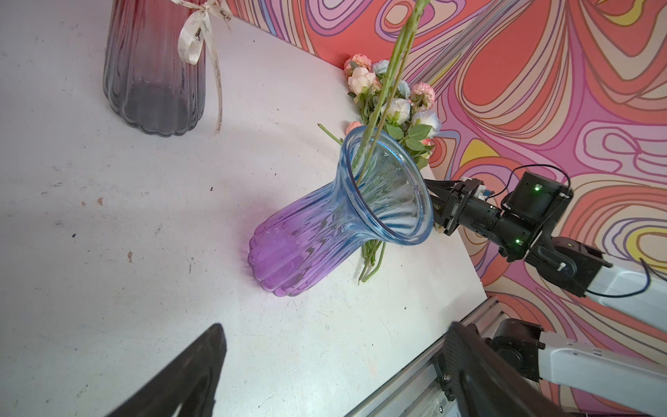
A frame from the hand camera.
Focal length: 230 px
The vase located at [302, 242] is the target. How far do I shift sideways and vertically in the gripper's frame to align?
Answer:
1 inch to the left, then 2 inches down
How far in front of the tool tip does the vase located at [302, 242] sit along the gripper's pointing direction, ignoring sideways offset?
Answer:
roughly 5 inches
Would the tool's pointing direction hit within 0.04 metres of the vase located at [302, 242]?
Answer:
no
